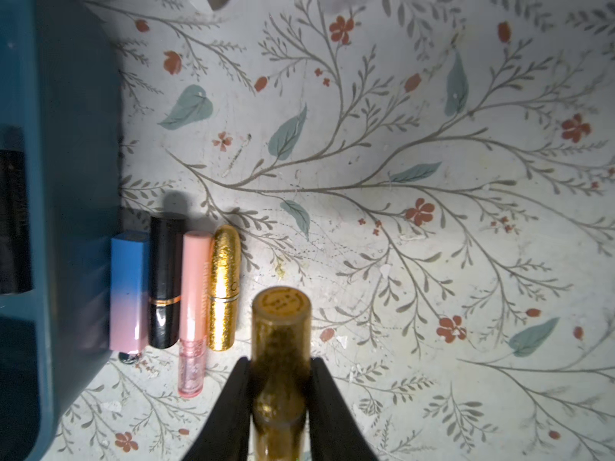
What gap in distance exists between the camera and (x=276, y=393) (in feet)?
0.247

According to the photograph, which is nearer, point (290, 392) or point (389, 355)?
point (290, 392)

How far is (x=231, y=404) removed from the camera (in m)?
0.070

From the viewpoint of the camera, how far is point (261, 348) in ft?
0.243

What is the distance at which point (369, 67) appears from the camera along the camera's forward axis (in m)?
0.147

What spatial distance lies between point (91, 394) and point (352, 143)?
25.0cm

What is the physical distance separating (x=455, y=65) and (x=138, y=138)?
0.186m

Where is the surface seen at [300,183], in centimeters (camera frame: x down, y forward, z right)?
(-2.7, 15.7, -0.5)

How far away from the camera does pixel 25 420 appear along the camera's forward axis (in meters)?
0.144

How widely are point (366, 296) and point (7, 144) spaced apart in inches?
9.56

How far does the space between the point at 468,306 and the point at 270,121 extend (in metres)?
0.164

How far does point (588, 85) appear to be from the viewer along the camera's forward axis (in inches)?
6.05

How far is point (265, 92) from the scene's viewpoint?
0.146 m

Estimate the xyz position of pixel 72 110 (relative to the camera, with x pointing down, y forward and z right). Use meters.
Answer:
(-0.048, 0.100, -0.101)

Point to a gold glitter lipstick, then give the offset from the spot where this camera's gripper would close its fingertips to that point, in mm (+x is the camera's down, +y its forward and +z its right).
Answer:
[281, 331], offset (-23, -24, 1)

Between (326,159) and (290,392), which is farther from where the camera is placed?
(326,159)

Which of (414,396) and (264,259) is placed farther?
(414,396)

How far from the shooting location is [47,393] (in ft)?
0.333
